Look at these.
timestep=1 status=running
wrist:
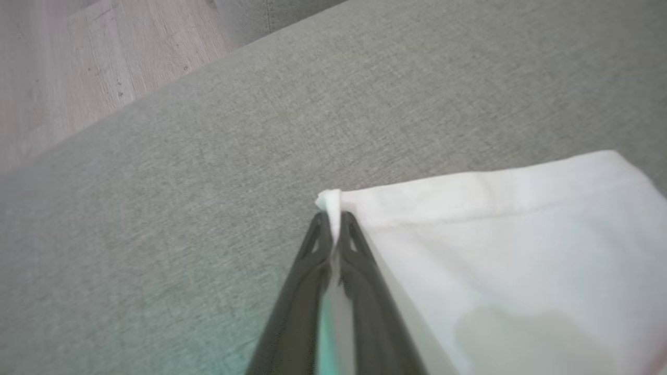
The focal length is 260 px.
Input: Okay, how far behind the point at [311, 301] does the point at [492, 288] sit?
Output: ~2.1cm
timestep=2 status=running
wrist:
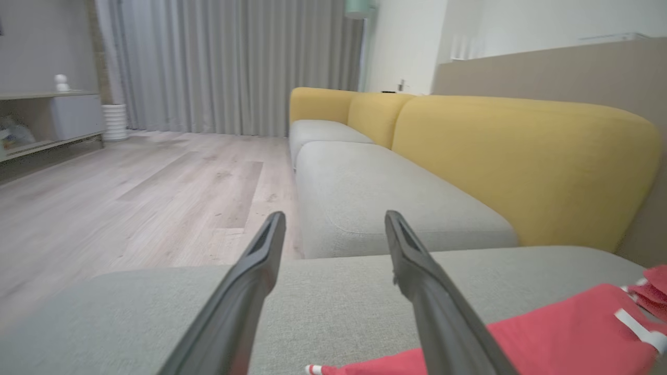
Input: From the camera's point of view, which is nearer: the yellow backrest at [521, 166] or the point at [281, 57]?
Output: the yellow backrest at [521, 166]
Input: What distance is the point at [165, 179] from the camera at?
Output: ~169.6cm
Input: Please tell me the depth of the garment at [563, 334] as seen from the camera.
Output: ~28.7cm
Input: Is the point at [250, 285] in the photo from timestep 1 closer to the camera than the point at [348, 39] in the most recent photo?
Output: yes
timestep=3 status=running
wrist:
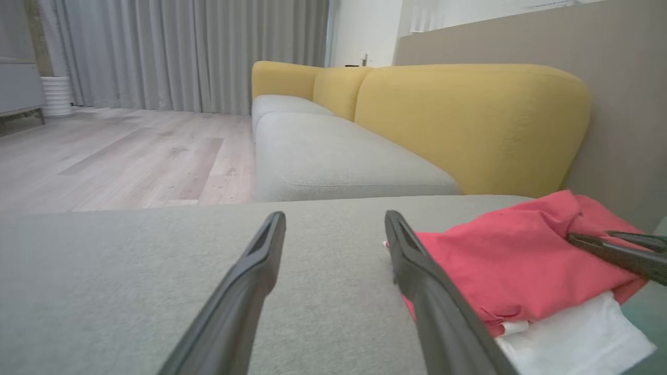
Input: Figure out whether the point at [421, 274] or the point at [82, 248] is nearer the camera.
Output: the point at [421, 274]
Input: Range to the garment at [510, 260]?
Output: ~22.9cm
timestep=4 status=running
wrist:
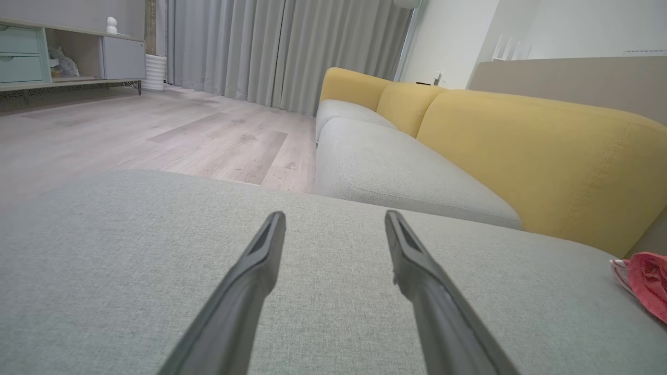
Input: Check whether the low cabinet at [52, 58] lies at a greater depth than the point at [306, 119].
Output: no
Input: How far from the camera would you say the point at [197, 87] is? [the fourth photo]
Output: ~333.9cm
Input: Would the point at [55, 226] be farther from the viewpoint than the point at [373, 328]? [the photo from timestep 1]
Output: yes
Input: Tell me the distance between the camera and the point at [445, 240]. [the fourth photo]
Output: ~36.9cm
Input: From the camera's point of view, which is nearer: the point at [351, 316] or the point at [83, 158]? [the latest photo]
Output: the point at [351, 316]
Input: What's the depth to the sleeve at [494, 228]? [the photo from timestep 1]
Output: ~9.6cm
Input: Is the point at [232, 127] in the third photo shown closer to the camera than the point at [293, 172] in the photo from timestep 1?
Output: no
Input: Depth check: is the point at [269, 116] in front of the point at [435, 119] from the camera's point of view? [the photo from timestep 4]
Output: no
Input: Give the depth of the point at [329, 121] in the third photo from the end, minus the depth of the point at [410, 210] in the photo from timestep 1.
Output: 261.1cm
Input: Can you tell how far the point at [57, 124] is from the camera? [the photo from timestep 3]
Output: ~204.2cm
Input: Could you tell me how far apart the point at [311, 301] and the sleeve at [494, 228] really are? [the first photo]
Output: ~7.5cm
